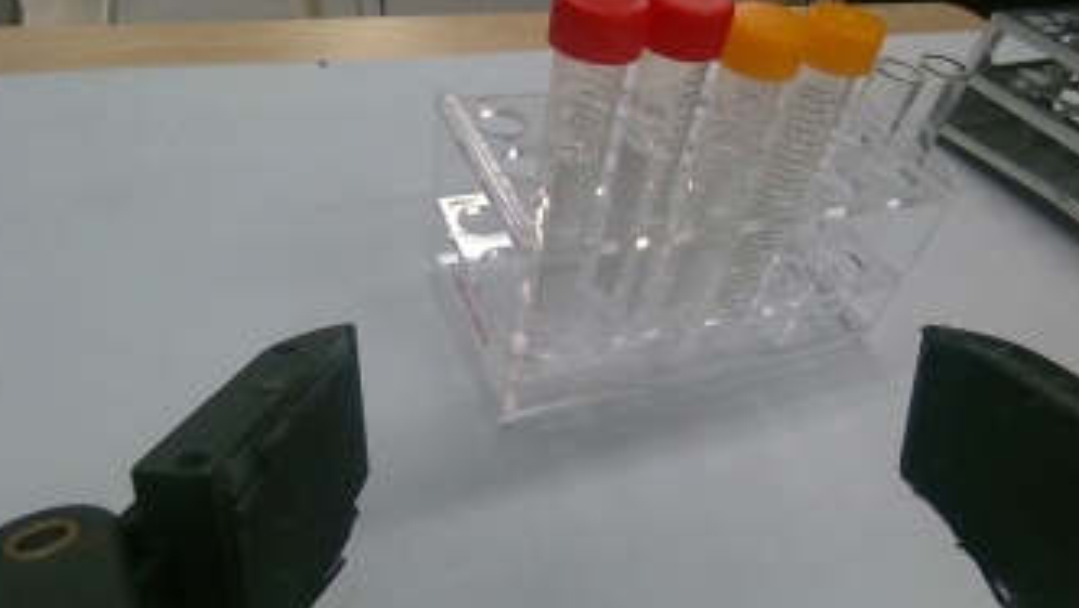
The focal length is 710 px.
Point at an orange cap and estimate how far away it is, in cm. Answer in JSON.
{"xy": [846, 27], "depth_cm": 17.4}
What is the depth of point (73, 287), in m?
0.243
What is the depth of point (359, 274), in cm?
26.7
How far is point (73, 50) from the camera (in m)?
0.382
